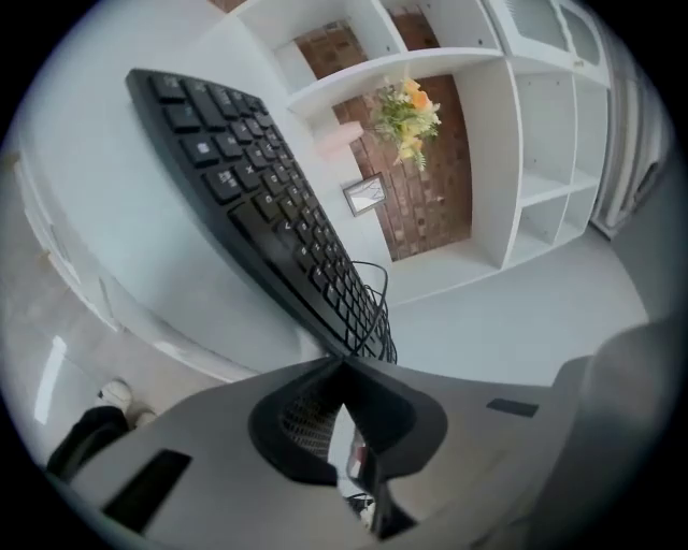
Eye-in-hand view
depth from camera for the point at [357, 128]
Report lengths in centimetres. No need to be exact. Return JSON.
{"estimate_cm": 31}
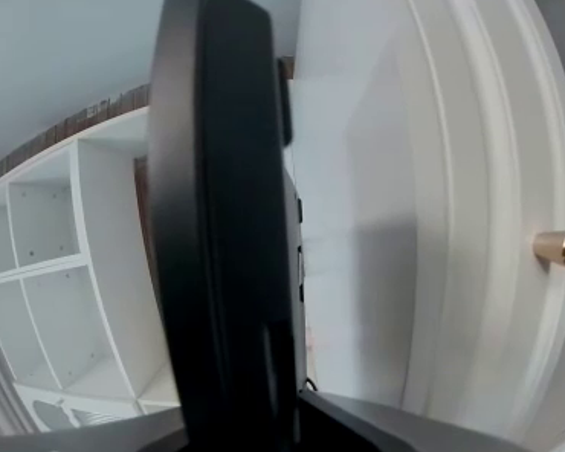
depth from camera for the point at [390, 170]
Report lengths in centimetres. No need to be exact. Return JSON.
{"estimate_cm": 12}
